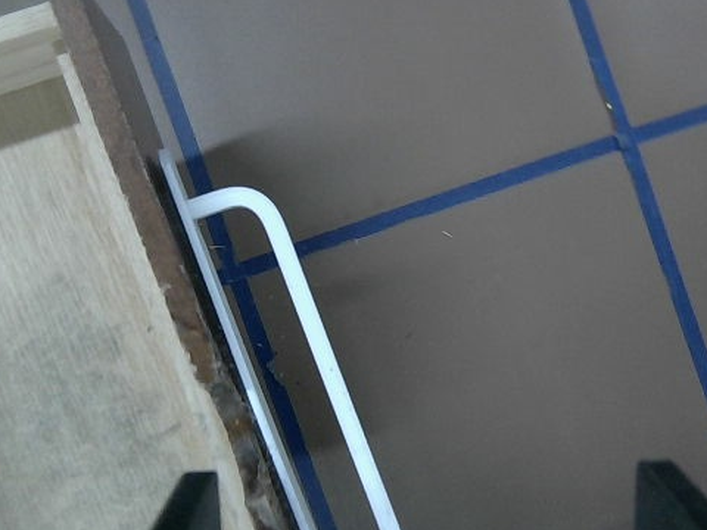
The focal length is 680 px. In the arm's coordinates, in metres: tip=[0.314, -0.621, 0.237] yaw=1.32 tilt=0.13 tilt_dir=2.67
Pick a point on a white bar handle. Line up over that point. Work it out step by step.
White bar handle: at (227, 199)
Where the gripper would land: (383, 344)
Gap right in the image ≈ -0.062 m
Gap up in the image ≈ 0.074 m
Image right, in the arm's axes = (cos(yaw), sin(yaw)) = (cos(1.32), sin(1.32)) = (0.248, 0.969)
Image up, in the arm's axes = (-sin(yaw), cos(yaw)) = (-0.969, 0.248)
Move = gap right × image right + gap up × image up = -0.062 × (0.248, 0.969) + 0.074 × (-0.969, 0.248) = (-0.087, -0.042) m
New position = tip + move = (0.314, -0.621) + (-0.087, -0.042) = (0.227, -0.663) m
Length of the move = √((-0.087)² + (-0.042)²) = 0.097 m
Lined up before the move (within 0.02 m)? 0.097 ≥ 0.02, so no
